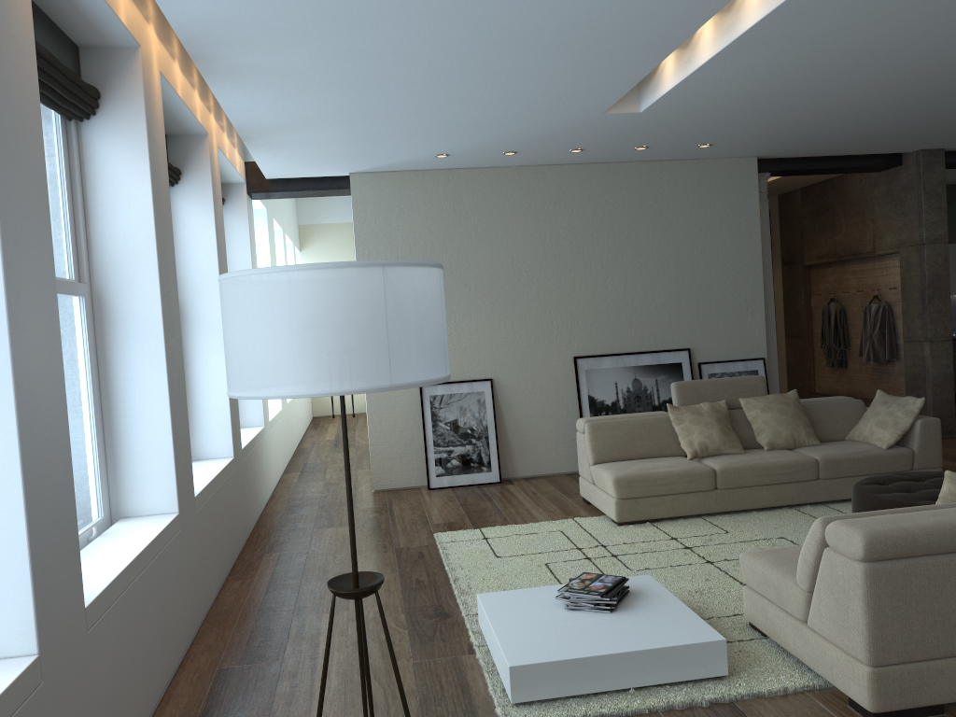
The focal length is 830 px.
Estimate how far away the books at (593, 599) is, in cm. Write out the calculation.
Edge pixels: (567, 601), (629, 590)
Actual size ≈ 29.6 cm
Size in the image = √((629 − 567)² + (601 − 590)²) = 63 px
Distance = focal length × actual size / size in the image = 830 × 29.6 / 63 = 390.0 cm
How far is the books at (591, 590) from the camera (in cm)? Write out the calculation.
Edge pixels: (571, 588), (620, 588)
Actual size ≈ 23.4 cm
Size in the image = 620 − 571 = 49 px
Distance = focal length × actual size / size in the image = 830 × 23.4 / 49 = 396.4 cm
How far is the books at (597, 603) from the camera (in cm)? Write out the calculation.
Edge pixels: (565, 606), (629, 592)
Actual size ≈ 31.0 cm
Size in the image = √((629 − 565)² + (606 − 592)²) = 66 px
Distance = focal length × actual size / size in the image = 830 × 31.0 / 66 = 389.8 cm
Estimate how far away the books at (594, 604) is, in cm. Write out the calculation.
Edge pixels: (565, 606), (629, 592)
Actual size ≈ 30.8 cm
Size in the image = √((629 − 565)² + (606 − 592)²) = 66 px
Distance = focal length × actual size / size in the image = 830 × 30.8 / 66 = 387.3 cm
